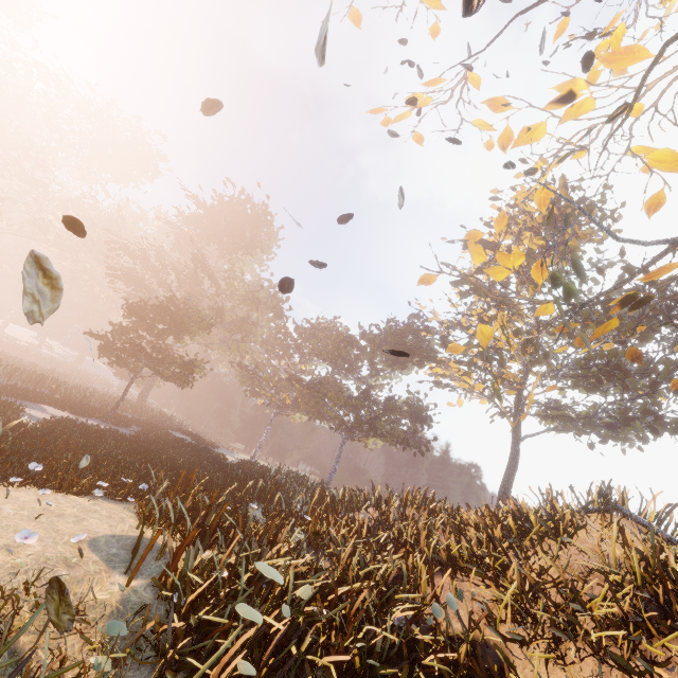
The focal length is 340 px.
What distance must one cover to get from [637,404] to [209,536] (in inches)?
1192

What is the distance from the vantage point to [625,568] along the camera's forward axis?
281 inches

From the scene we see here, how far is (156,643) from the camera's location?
4477mm

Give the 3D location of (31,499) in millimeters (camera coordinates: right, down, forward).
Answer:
(-6000, 3129, 6609)

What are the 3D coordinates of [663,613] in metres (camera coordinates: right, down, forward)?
(5.72, 4.84, 5.97)

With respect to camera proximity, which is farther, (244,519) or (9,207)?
(9,207)

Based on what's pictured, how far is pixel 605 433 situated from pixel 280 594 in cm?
3067

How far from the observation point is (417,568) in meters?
8.73

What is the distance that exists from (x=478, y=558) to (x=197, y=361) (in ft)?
68.9

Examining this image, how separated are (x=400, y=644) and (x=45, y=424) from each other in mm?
13903

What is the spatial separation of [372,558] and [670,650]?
527cm

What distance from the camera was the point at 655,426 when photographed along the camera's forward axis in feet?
81.3

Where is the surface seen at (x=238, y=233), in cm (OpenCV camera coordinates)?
(-1135, -1195, 3844)

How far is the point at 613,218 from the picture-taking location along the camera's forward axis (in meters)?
28.5

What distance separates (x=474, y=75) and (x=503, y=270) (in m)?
5.52

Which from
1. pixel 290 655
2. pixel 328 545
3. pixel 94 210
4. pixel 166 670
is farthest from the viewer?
pixel 94 210

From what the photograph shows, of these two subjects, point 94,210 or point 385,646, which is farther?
point 94,210

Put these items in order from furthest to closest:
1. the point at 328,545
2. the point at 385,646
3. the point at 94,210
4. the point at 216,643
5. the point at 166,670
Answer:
1. the point at 94,210
2. the point at 328,545
3. the point at 385,646
4. the point at 216,643
5. the point at 166,670

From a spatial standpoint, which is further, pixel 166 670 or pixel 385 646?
pixel 385 646

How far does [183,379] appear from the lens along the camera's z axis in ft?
72.3

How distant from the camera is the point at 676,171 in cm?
946

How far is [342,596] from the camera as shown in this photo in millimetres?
6789

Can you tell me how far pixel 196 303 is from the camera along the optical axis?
33312 millimetres
